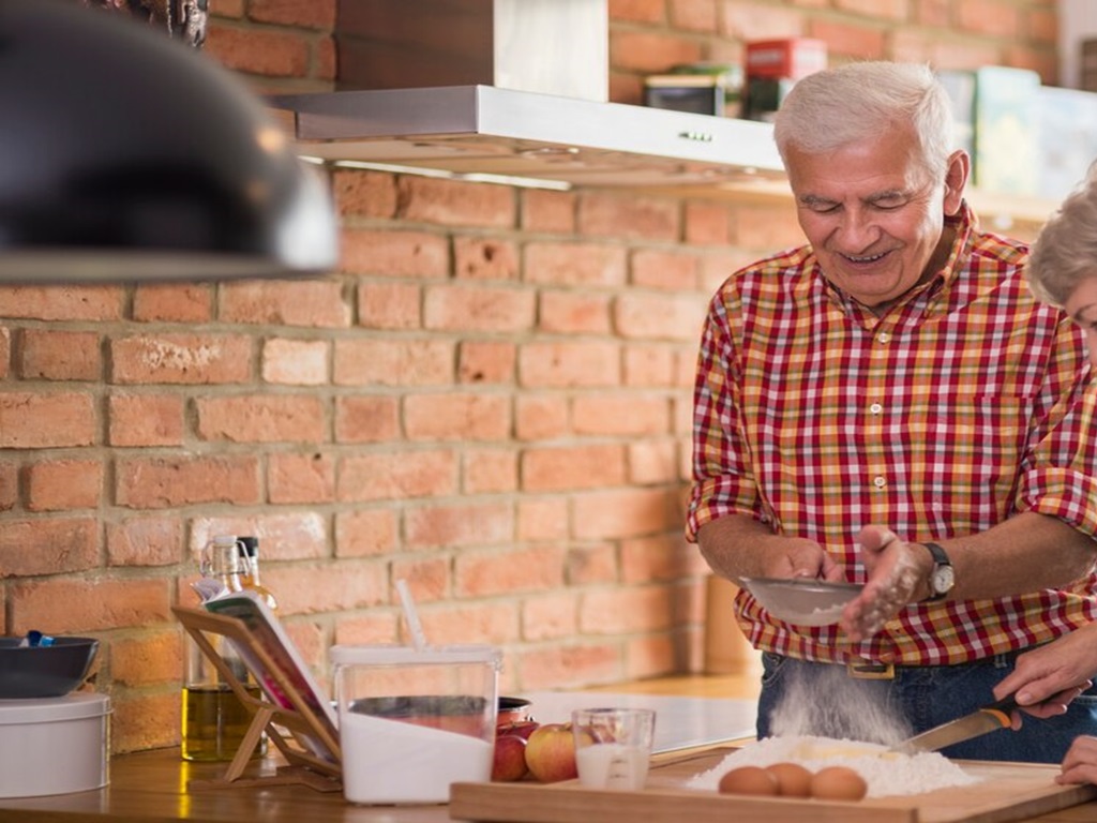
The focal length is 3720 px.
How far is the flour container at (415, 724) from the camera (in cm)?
377.4
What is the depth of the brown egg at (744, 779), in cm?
360.7
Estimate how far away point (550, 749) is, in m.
3.830
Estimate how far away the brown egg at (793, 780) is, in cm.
359.2
